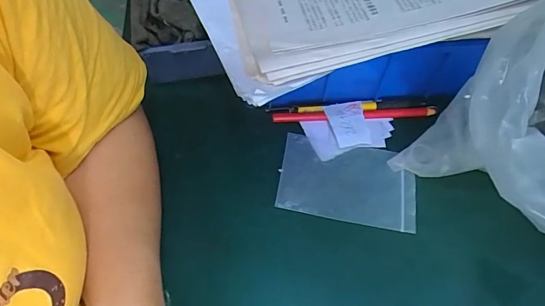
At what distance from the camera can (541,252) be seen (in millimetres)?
324

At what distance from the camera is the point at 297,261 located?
1.075ft

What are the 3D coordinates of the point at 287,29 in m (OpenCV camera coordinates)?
(0.012, -0.099, 0.313)

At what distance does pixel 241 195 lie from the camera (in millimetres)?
355

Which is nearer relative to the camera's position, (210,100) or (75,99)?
(75,99)

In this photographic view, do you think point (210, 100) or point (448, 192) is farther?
point (210, 100)

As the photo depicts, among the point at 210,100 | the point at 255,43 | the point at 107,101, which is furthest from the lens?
the point at 210,100

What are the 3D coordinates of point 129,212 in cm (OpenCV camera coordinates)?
(-10.0, 4.2, 27.2)

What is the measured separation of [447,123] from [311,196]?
0.461 feet

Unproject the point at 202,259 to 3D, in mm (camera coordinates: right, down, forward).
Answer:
(-59, 90, 329)

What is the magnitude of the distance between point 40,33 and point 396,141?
30.2cm

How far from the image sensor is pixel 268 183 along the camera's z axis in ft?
1.18

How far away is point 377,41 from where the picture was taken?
0.29 m

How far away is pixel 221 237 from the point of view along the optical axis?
33.8 centimetres

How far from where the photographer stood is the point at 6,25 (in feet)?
0.58

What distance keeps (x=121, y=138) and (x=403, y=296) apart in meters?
0.25

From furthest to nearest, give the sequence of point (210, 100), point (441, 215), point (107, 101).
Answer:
point (210, 100)
point (441, 215)
point (107, 101)

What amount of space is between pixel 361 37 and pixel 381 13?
3.6 cm

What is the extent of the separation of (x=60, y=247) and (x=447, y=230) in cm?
29.5

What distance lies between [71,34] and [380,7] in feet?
0.75

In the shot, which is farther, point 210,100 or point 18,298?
point 210,100

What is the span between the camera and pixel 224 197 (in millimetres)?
353

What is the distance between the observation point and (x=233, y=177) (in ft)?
1.19
